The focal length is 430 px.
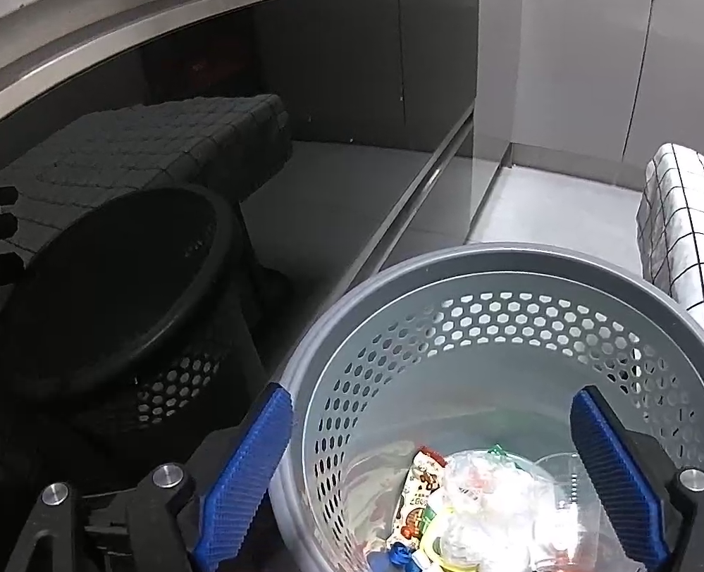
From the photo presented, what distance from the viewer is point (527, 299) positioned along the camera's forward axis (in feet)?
0.969

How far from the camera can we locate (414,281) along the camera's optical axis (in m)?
0.283

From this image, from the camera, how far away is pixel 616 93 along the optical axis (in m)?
0.928

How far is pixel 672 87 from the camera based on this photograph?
32.46 inches

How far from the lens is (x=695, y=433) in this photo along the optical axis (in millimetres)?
189

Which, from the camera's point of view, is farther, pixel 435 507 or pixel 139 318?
pixel 435 507

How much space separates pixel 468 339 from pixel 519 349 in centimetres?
4.3

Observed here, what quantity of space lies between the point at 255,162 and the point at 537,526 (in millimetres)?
359

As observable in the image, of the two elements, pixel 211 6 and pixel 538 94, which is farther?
pixel 538 94

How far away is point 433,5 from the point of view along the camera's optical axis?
418mm

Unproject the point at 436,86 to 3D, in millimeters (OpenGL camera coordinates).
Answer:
(100, 254, -501)

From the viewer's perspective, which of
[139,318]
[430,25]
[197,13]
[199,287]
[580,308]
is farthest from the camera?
[430,25]

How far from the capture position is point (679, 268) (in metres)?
0.296

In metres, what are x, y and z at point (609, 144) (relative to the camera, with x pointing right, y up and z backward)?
(0.724, 0.412, -1.031)

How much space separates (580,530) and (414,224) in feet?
1.322

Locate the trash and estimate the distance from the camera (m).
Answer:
[489, 524], 0.313 m

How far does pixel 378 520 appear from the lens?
365 mm

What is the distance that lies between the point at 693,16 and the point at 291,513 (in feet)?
4.144
